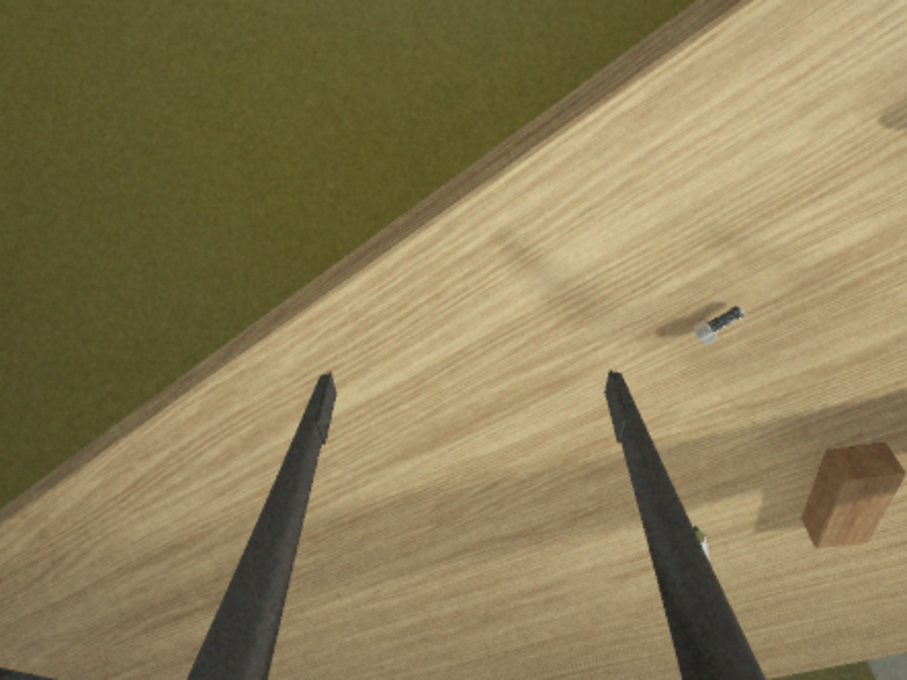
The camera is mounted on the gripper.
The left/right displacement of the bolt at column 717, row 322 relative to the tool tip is 14.9 cm right.
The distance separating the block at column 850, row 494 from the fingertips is 41.9 cm.
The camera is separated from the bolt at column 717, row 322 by 32.6 cm.
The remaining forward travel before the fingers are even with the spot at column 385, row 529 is 14.9 cm.
